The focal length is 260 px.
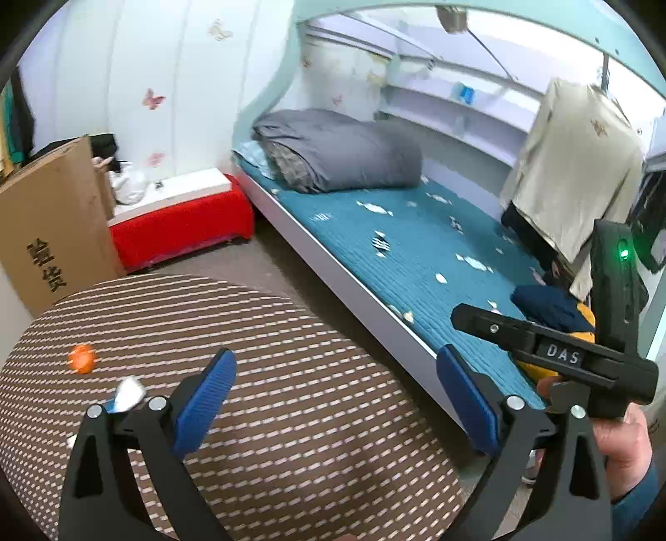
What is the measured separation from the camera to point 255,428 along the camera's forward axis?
0.173m

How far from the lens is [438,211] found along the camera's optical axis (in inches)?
49.73

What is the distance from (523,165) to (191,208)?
1.411 meters

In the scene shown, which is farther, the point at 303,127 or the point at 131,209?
the point at 303,127

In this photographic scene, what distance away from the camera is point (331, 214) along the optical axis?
1022 millimetres

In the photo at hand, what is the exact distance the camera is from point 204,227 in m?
1.199

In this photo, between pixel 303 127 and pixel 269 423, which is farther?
pixel 303 127

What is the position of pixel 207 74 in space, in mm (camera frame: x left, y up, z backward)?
(688, 1106, -928)

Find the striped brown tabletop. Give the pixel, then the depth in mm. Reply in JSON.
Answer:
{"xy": [291, 416], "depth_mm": 187}

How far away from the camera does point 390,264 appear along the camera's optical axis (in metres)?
0.834

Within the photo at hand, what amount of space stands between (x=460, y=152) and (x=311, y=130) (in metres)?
1.004

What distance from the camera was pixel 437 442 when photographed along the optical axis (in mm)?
181

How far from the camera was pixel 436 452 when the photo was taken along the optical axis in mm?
174

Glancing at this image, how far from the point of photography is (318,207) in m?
1.041

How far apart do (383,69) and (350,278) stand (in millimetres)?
1793

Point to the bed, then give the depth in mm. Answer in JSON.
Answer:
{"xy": [416, 258], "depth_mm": 888}

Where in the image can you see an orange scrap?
[82, 358]

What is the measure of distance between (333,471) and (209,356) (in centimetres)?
15.0

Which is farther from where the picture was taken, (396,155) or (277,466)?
(396,155)

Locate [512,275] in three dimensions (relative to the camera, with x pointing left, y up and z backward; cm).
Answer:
(-78.6, 1.0, -93.1)

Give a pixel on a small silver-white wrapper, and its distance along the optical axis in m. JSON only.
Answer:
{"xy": [128, 393], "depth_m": 0.150}
